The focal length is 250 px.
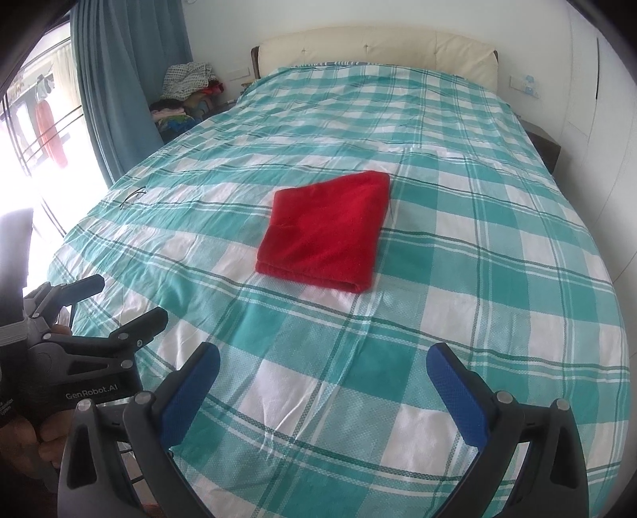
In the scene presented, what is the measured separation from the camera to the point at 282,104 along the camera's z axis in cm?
104.1

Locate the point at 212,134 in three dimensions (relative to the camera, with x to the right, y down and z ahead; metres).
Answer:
(-0.497, -0.634, 0.900)

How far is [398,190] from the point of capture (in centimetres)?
44.5

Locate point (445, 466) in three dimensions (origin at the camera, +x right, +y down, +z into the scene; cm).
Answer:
(12.7, 19.7, 16.9)

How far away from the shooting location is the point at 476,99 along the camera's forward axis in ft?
2.720

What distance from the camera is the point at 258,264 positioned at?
1.222 feet

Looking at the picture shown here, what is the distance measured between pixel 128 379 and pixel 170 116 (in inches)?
85.70

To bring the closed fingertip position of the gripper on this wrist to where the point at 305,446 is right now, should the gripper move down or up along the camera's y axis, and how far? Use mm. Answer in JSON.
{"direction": "down", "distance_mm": 141}

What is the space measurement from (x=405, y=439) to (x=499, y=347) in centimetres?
17.3

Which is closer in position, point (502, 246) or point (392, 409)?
point (392, 409)

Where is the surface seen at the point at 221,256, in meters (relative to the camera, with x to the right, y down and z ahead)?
(-0.176, -0.032, 0.408)

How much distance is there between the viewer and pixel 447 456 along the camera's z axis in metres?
0.175

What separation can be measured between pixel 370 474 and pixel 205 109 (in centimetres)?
243.7

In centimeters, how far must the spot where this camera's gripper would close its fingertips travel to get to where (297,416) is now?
15.7

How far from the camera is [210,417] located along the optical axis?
0.767 ft

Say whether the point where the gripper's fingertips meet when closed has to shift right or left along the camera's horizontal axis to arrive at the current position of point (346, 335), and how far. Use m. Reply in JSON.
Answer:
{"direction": "right", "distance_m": 0.030}

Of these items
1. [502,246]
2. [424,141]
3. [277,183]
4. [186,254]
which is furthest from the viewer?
[424,141]

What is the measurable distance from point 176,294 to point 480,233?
531mm

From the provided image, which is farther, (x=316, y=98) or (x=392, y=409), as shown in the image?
(x=316, y=98)

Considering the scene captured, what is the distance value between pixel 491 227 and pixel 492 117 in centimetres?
88.2

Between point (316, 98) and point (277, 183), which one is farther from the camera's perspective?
point (316, 98)

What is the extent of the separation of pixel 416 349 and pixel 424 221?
22.4 centimetres

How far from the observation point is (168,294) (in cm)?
36.7

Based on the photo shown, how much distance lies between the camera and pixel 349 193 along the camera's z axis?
0.430 m

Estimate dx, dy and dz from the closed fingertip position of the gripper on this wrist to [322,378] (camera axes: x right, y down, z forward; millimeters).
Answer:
(0, 81, 129)

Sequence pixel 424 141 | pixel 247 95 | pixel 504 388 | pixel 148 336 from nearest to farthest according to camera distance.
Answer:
1. pixel 148 336
2. pixel 504 388
3. pixel 424 141
4. pixel 247 95

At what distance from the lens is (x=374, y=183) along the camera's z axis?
0.427 m
